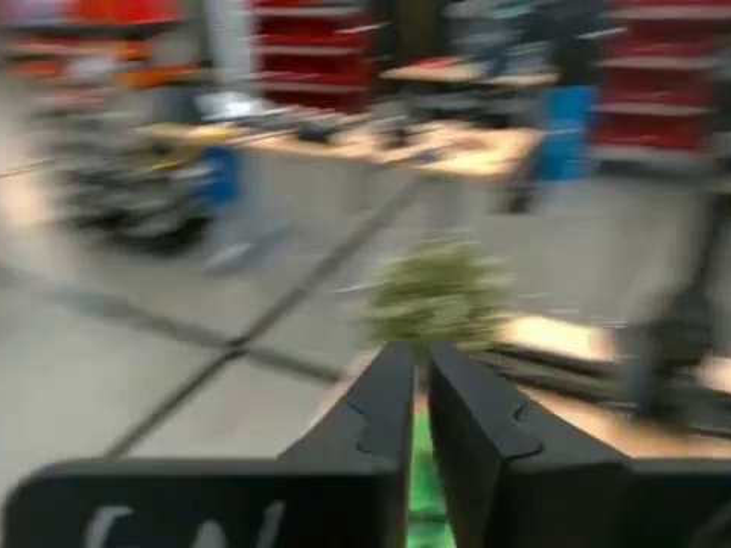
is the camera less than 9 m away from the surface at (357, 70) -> yes
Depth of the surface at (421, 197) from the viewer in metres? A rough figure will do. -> 3.7
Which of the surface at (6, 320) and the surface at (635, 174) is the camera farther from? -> surface at (635, 174)
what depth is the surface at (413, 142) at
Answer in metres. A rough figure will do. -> 2.1
